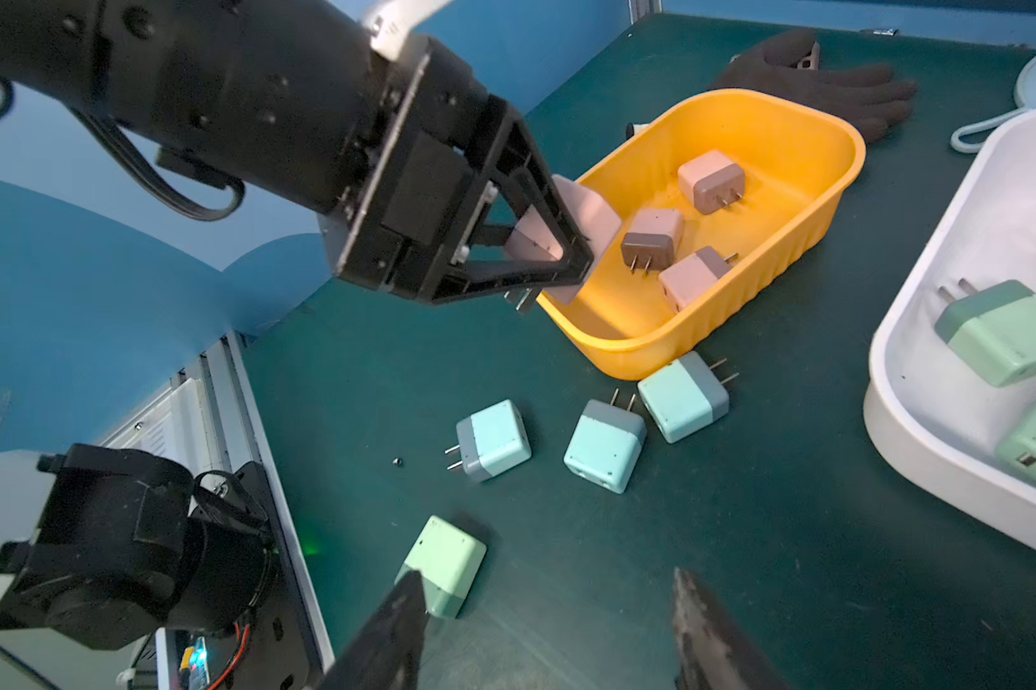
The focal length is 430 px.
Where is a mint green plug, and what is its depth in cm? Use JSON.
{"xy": [447, 553], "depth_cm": 27.6}
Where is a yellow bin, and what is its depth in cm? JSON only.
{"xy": [799, 151], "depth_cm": 35.1}
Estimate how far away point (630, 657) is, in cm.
23.8
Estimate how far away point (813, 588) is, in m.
0.23
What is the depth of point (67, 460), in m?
0.22
